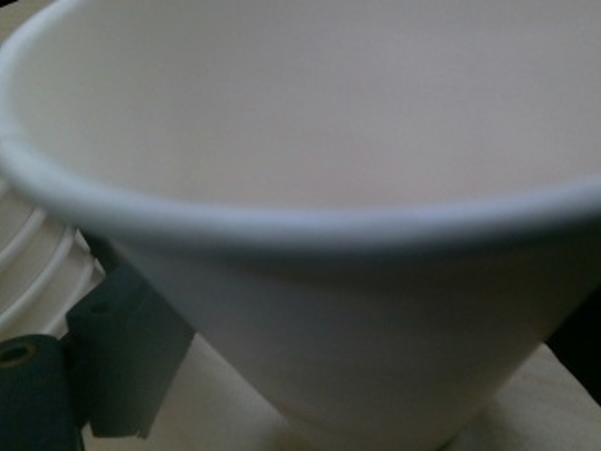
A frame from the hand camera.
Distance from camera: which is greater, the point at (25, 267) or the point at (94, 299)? The point at (25, 267).
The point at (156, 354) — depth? ~7.3 centimeters.
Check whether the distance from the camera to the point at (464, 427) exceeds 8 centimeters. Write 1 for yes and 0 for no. 1
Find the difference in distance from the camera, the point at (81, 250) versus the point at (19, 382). ~6.7 centimeters.
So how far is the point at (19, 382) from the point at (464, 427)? ~10.6 centimeters.
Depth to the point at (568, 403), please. ~10.3 centimeters.
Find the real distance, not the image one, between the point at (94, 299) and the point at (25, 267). ~5.5 centimeters.
